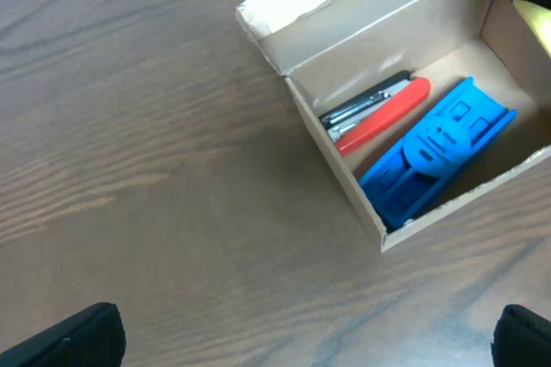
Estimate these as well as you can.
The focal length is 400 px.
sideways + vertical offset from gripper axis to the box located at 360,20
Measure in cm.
right: 4.4 / up: 4.9
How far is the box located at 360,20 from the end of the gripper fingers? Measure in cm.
27.1
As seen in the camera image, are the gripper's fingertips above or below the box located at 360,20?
below
